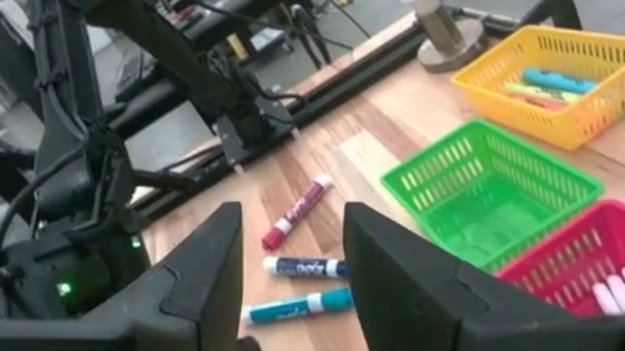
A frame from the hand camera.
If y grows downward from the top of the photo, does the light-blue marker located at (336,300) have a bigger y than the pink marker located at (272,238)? yes
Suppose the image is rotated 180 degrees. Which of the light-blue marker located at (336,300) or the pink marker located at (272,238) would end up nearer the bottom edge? the pink marker
